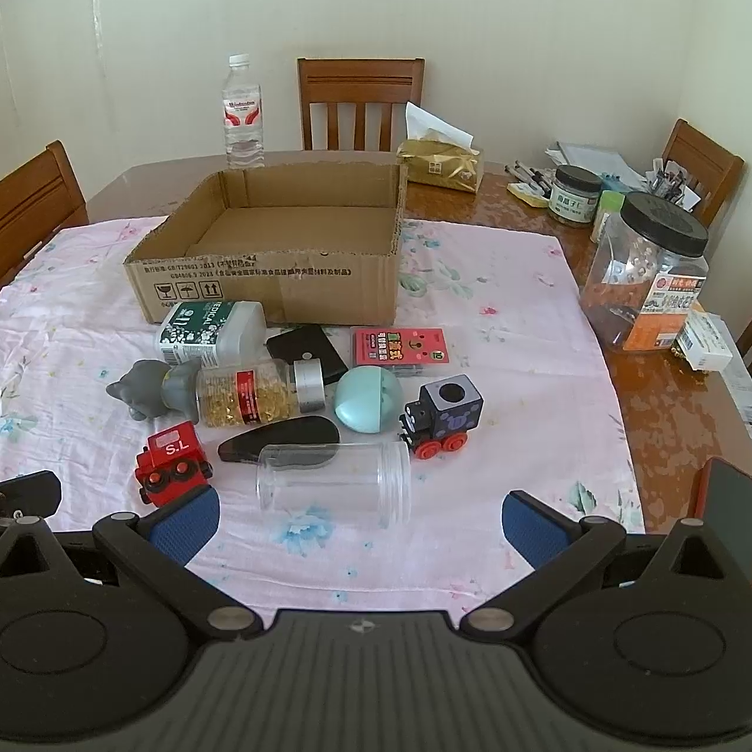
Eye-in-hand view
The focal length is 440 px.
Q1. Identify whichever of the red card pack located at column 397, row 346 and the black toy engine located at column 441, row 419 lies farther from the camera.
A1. The red card pack

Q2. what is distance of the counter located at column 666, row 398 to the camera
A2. About 34.5 cm

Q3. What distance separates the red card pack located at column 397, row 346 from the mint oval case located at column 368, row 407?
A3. About 7.8 cm

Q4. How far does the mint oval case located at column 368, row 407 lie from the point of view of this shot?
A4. About 31.2 cm

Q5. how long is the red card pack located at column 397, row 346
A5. About 7.9 cm

